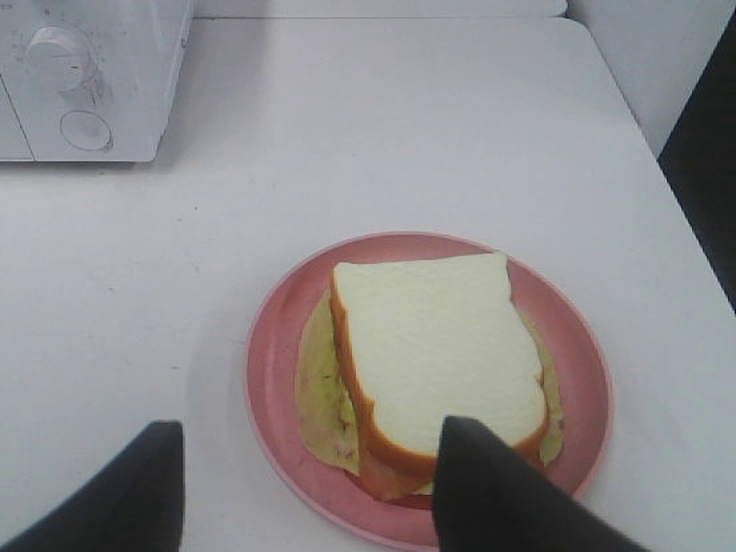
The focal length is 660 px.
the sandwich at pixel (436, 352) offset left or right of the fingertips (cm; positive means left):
-7.3
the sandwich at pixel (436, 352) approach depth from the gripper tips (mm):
222
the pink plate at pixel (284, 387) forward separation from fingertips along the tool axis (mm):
249
